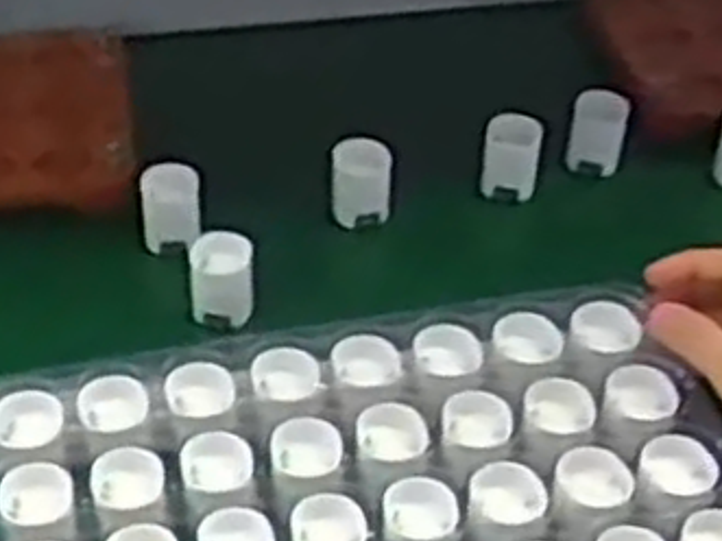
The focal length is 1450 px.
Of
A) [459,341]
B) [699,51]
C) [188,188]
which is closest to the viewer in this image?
[459,341]

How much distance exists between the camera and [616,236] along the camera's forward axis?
0.78 meters

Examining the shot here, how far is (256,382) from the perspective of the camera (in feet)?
2.03

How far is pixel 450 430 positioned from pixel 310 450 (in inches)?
2.35

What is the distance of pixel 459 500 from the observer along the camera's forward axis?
580 mm

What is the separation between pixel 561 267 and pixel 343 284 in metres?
0.12

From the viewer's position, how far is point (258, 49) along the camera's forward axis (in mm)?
892

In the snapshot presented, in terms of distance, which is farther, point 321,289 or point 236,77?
point 236,77

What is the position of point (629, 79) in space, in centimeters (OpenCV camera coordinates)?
(14.7, -10.4, 80.9)

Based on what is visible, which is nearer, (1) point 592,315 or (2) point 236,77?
(1) point 592,315

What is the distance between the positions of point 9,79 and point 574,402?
391 millimetres

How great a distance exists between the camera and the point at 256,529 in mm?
555

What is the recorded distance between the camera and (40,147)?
0.77 meters

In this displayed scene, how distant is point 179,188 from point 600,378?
23.7 cm

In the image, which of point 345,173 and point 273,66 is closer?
point 345,173

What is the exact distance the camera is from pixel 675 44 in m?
0.83

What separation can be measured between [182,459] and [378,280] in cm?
23.6

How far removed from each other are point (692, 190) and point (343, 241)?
0.19 meters

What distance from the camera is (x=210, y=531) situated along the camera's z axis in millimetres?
552

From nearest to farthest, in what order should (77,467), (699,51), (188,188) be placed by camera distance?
(77,467) → (188,188) → (699,51)

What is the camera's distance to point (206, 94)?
2.954 ft

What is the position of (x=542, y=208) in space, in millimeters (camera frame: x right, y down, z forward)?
(94, -32, 763)

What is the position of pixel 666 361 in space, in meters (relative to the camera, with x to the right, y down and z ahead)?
(0.129, 0.038, 0.615)
